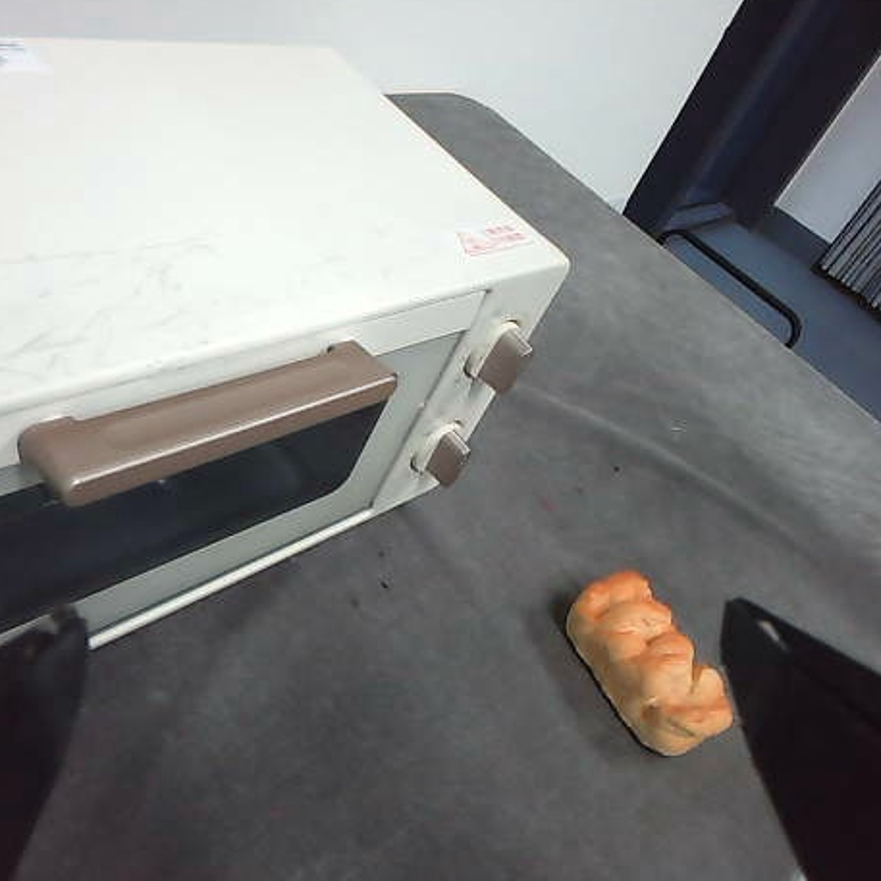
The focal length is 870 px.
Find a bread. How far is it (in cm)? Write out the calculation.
Position in the image: (648, 660)
Edges: (606, 697), (684, 635)
Size in pixels = sqrt((684 - 606)^2 + (697 - 635)^2) = 100 px
True size ≈ 5.7 cm
Distance = focal length * true size / size in pixels = 870 * 5.7 / 100 = 49.6 cm
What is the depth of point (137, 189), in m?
0.340
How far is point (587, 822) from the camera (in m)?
0.457
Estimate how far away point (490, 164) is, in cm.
101.9
